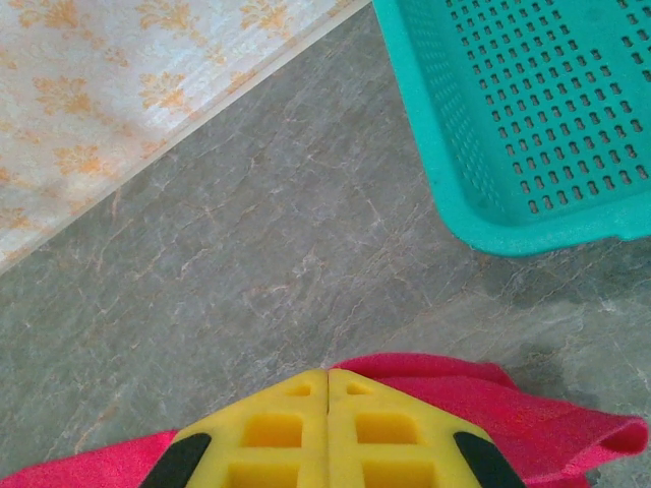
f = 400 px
> depth of the surface at (22, 327)
Use centimeters. Number only.
49.4
> Distance of the surface at (209, 379) relative to the surface at (515, 303) in centimeters? Number only.
25.6
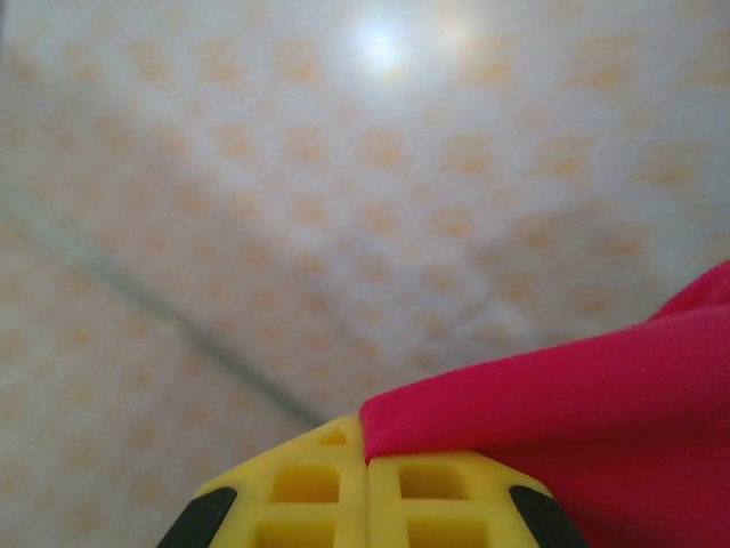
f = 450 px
> depth of the surface at (39, 329)
Use centimeters. Number only.
71.1
> Distance of the surface at (589, 234) relative to the surface at (39, 329) in centimeters? Number only.
81.5
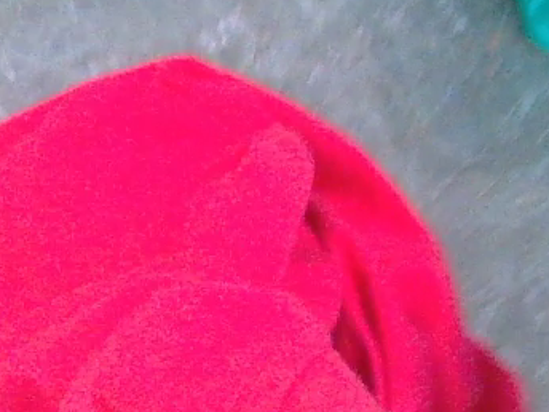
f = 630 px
> depth of the surface at (497, 227)
Use centimeters. Number only.
32.0
> Distance of the surface at (37, 96) relative to the surface at (343, 47) in centimeters? Number only.
15.0
